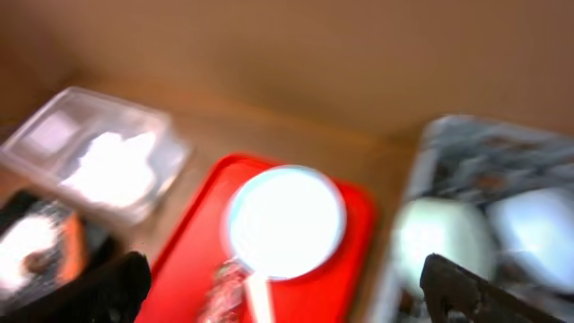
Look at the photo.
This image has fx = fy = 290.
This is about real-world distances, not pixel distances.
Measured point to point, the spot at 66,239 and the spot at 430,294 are 24.1 inches apart.
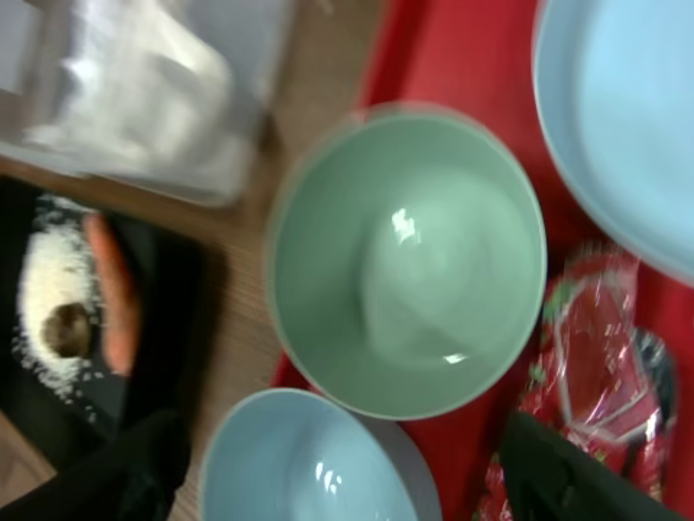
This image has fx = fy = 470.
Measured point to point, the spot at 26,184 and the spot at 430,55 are 15.8 inches apart.
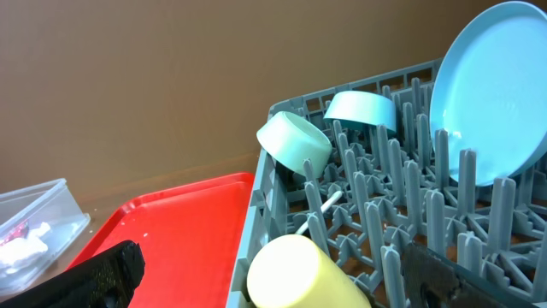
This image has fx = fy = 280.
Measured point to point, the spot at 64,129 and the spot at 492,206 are 31.7 inches apart.
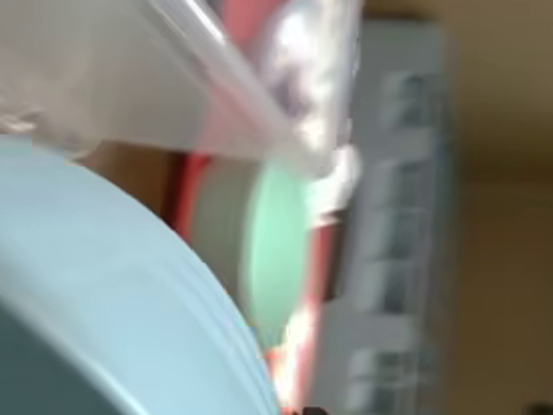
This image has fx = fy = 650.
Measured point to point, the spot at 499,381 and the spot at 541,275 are 7.8 inches apart.
